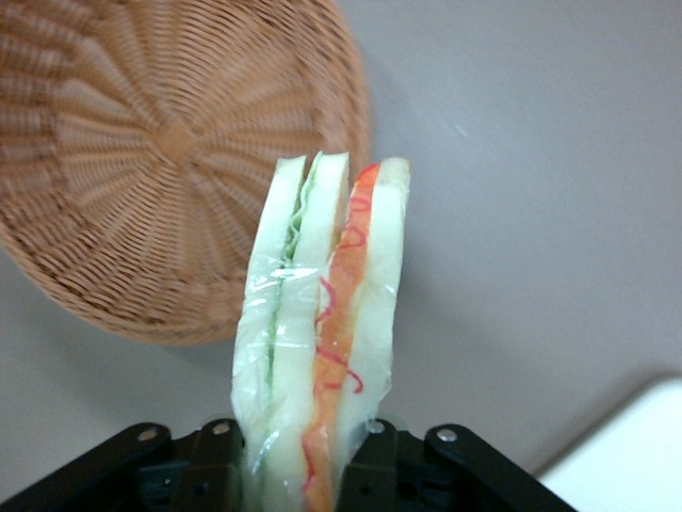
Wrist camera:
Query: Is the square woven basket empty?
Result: The basket is round, and it looks empty.
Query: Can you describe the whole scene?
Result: A sandwich in clear wrapping, with white bread and green and orange-red layers, is held between the black jaws of a gripper. A round brown woven basket sits at the upper left on a plain grey surface. Part of a white object with a rounded corner shows at the lower right.
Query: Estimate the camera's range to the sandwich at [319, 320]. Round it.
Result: 5 inches
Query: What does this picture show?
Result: A black gripper holds a wrapped sandwich above a grey surface, next to a round woven basket.
